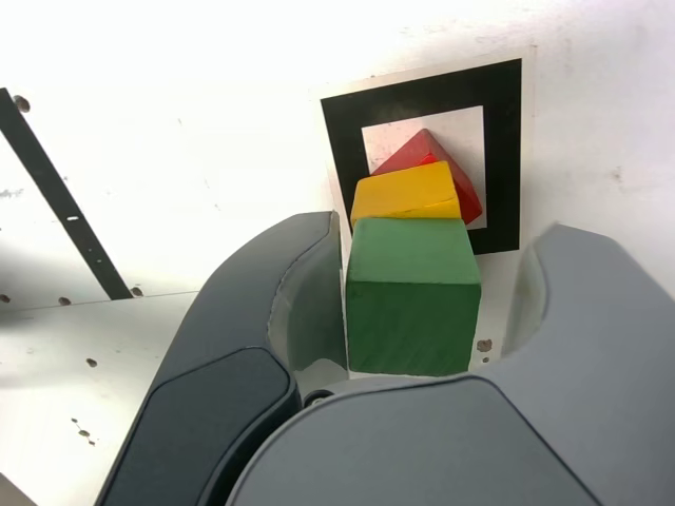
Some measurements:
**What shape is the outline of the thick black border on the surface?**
Roughly square

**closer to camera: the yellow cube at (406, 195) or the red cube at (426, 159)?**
The yellow cube

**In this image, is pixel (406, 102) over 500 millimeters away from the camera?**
Nope

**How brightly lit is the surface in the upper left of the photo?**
It is very bright, looking almost washed out to white.

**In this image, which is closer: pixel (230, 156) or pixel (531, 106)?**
Pixel (531, 106)

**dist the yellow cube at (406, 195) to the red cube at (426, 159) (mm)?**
Roughly 35 millimeters

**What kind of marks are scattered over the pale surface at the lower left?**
Small dark spots or holes

